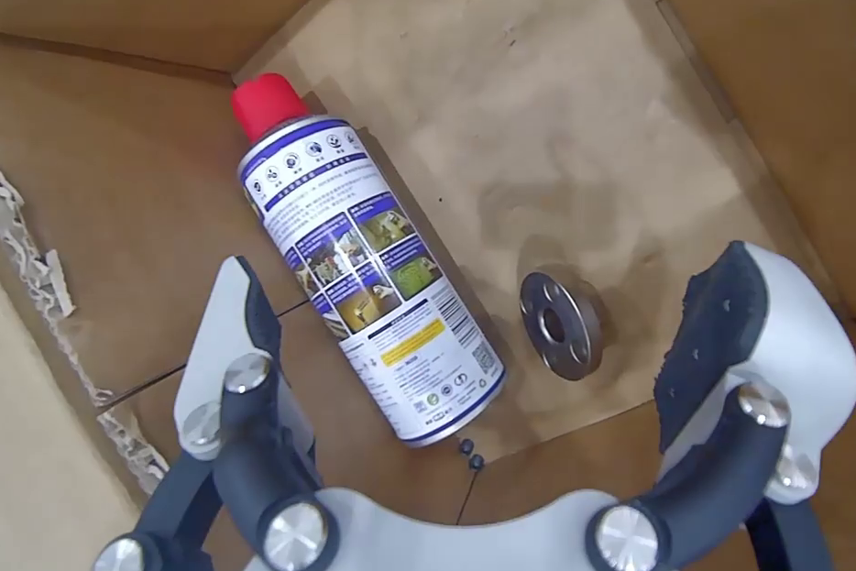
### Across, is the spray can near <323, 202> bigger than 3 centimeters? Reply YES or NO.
YES.

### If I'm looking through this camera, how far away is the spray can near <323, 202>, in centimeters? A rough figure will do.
Depth: 19 centimeters.

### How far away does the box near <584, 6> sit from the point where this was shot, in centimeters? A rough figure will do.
About 21 centimeters.

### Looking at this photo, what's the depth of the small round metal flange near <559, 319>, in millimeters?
Close to 211 millimeters.

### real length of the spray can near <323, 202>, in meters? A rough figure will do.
Around 0.19 meters, longest side.

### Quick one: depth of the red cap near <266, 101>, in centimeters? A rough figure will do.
Depth: 21 centimeters.

